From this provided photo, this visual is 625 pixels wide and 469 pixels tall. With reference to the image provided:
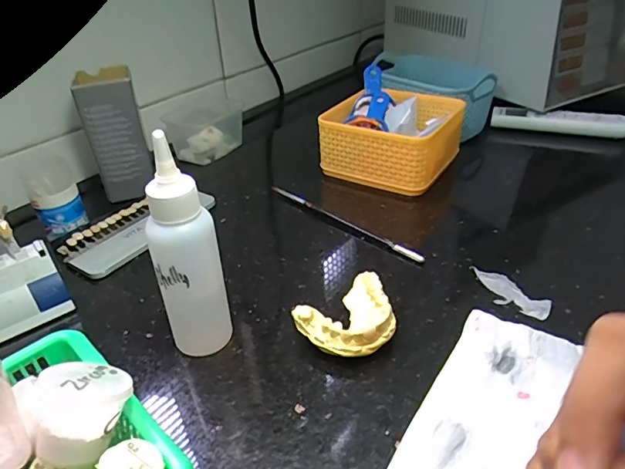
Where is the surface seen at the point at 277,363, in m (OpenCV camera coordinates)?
(-0.023, 0.086, 0.305)

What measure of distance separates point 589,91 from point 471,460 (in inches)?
25.35

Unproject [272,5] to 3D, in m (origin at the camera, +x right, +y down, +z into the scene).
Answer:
(-0.102, -0.588, 1.176)

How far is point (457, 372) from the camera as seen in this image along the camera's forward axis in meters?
0.29

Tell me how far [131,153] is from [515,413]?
0.44 meters

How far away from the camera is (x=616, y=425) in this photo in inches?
4.64

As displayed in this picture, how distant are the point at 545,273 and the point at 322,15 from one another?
88.2 cm

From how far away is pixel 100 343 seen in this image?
32.6 cm

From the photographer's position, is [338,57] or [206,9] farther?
[338,57]

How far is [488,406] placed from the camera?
0.879 feet

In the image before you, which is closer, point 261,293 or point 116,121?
point 261,293

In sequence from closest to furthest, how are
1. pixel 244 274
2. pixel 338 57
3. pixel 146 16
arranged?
pixel 244 274 → pixel 146 16 → pixel 338 57

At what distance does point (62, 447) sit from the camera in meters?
0.19

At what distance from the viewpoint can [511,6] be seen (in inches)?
21.97

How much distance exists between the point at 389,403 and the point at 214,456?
10.5 centimetres

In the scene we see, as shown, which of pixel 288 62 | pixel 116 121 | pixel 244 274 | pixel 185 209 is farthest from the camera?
pixel 288 62

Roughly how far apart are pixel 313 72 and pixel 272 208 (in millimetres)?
821

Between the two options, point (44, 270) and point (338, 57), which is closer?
point (44, 270)

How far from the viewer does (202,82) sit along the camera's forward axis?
2.267ft

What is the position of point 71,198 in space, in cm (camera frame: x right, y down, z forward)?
(-23.5, -3.5, 44.8)

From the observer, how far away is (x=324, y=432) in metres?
0.26

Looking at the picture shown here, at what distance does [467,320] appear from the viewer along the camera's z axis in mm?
320

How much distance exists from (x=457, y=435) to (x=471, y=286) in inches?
5.30
